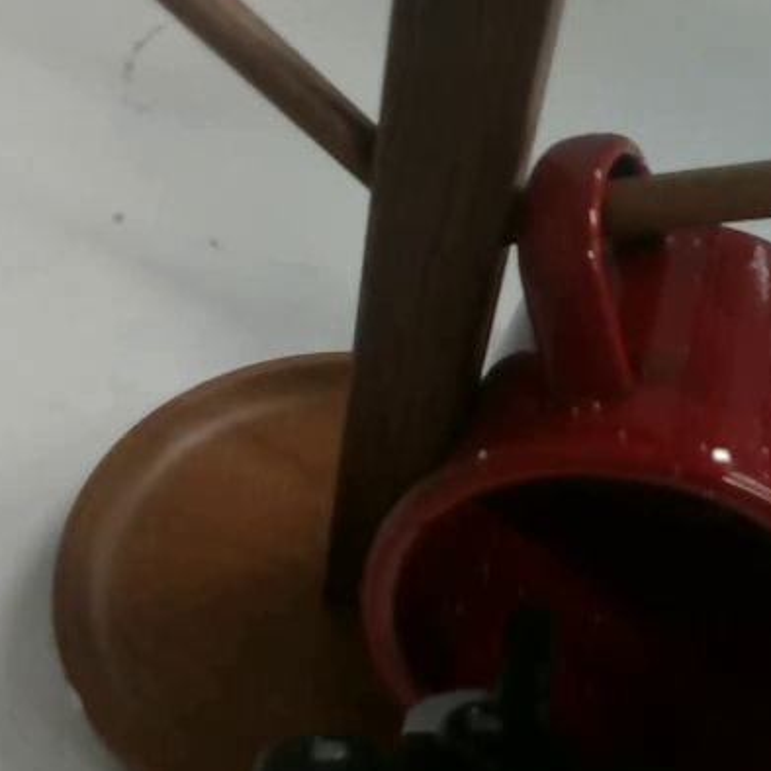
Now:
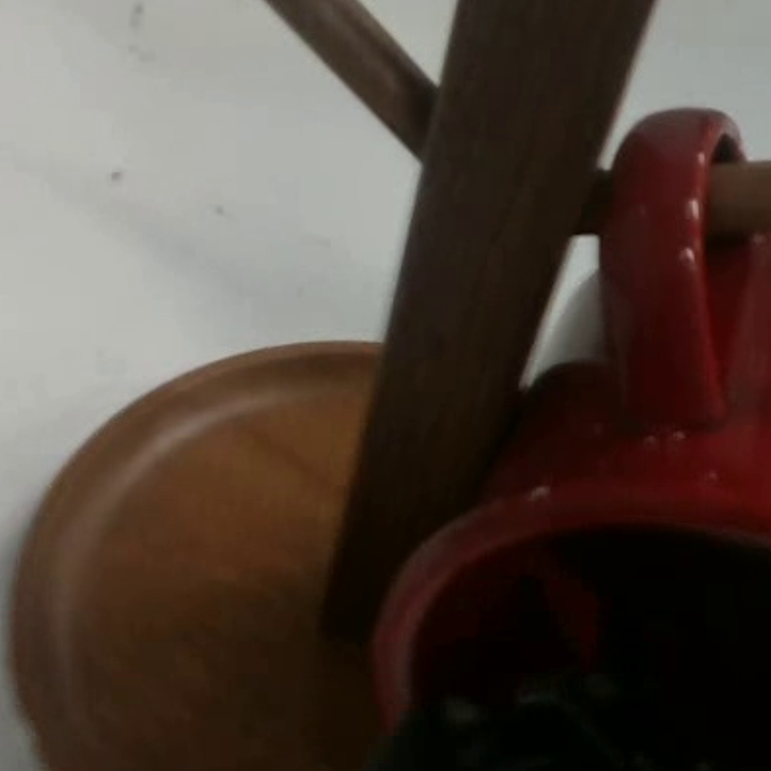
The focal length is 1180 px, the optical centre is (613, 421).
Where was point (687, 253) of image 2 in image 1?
[589, 254]
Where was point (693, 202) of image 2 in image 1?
[592, 211]
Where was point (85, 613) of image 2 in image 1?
[117, 598]
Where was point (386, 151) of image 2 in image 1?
hidden
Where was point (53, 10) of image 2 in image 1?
[53, 71]
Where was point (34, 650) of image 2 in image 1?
[75, 631]
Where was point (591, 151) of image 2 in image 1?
[508, 174]
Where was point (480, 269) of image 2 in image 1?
[425, 276]
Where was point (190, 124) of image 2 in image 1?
[184, 166]
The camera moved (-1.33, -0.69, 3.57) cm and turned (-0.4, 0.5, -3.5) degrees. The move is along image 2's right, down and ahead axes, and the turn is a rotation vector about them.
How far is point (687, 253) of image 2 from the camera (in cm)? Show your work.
Match in image 1: (589, 254)
Lens distortion: small
Without the rotation = (589, 254) rotated by (0.4, -0.5, 3.5) degrees = (589, 244)
Parallax in x = 589 − 687 = -98 px
Pixels from centre = 589 − 613 = -24 px
Depth = (focal length × move right − pixels from centre × move ahead) ÷ parallax = (1180 × (-1.33) − (-24) × 3.57) ÷ (-98) = (-1569.4 − (-85.68)) ÷ (-98) = -1483.72 ÷ (-98) = 15.1 cm
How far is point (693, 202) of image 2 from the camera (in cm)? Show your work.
Match in image 1: (592, 211)
Lens distortion: small
Without the rotation = (592, 211) rotated by (0.4, -0.5, 3.5) degrees = (595, 201)
Parallax in x = 595 − 693 = -98 px
Pixels from centre = 595 − 613 = -18 px
Depth = (focal length × move right − pixels from centre × move ahead) ÷ parallax = (1180 × (-1.33) − (-18) × 3.57) ÷ (-98) = (-1569.4 − (-64.26)) ÷ (-98) = -1505.14 ÷ (-98) = 15.4 cm
